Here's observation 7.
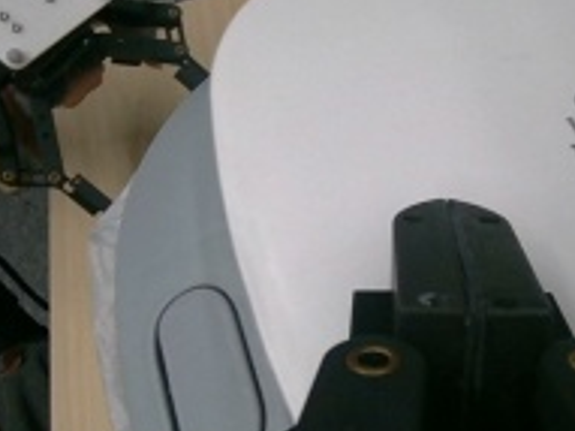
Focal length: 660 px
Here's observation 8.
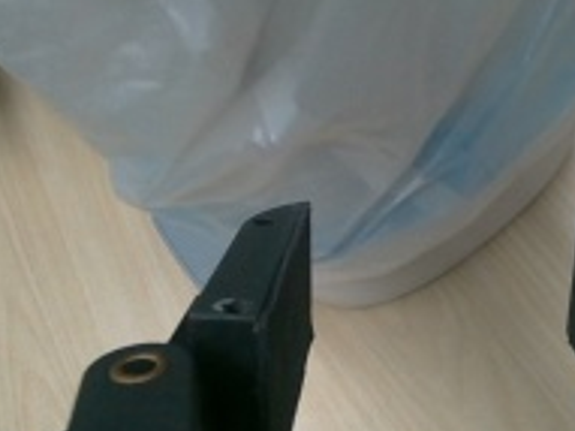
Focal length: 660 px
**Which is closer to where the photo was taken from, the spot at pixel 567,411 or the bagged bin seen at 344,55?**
the bagged bin seen at 344,55

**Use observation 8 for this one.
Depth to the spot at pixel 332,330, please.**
approx. 303 mm

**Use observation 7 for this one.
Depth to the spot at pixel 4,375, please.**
approx. 557 mm

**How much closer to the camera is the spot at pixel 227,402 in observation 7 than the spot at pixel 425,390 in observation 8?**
150 mm

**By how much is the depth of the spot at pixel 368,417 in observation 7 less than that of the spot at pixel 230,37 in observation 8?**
80 mm

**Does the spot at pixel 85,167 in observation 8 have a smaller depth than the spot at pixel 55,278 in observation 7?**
yes

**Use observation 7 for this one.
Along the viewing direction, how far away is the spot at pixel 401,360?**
approx. 70 mm

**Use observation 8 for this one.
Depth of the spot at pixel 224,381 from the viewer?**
approx. 74 mm

